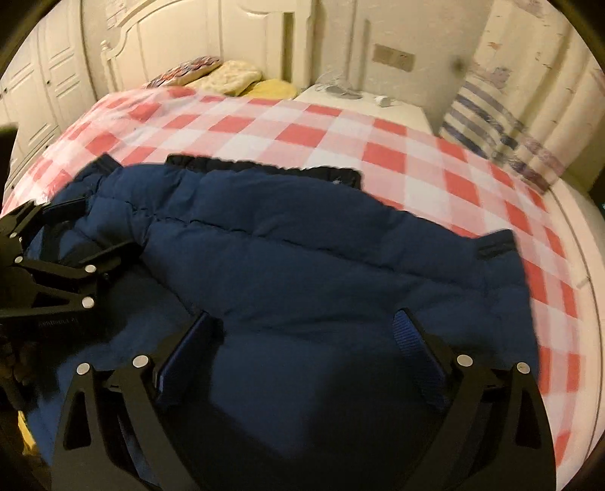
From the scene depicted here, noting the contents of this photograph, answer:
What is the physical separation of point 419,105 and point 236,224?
40.65 inches

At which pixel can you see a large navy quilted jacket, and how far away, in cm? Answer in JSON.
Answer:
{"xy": [302, 257], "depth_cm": 12.9}

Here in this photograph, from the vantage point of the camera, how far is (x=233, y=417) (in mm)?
74

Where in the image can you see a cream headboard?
(196, 37)

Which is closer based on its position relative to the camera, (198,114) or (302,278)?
(302,278)

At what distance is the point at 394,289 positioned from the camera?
12.3 cm

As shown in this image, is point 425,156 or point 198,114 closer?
point 425,156

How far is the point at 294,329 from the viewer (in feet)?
0.37

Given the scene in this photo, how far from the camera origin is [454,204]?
22.5cm

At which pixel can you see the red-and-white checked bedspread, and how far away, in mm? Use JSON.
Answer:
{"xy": [340, 136], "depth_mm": 290}

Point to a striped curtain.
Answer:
[503,128]

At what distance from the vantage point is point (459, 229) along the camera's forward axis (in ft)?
0.66

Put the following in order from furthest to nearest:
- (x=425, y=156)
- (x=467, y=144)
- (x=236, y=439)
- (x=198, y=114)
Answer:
(x=467, y=144) → (x=198, y=114) → (x=425, y=156) → (x=236, y=439)

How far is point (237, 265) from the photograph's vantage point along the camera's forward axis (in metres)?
0.12

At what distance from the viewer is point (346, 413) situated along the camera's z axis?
78 mm

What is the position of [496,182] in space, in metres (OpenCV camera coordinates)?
(0.311, -0.111, 0.269)

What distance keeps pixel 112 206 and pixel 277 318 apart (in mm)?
167

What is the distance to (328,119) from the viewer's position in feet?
1.05

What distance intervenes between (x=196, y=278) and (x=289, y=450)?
0.10 meters

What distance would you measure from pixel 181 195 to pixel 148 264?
56 millimetres

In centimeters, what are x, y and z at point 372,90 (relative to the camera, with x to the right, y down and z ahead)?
(29.3, -68.3, 79.4)

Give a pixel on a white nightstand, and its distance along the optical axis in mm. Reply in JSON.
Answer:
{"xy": [370, 104], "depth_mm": 719}
